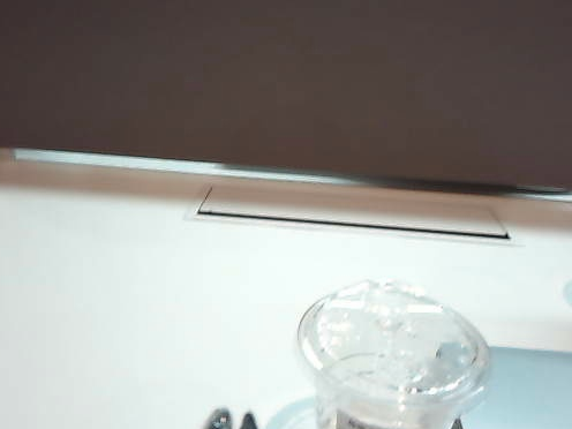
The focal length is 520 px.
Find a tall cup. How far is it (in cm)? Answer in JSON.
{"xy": [398, 364], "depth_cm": 24.3}
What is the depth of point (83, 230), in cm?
59.4
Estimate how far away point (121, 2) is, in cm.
64.4
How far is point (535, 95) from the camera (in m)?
0.662
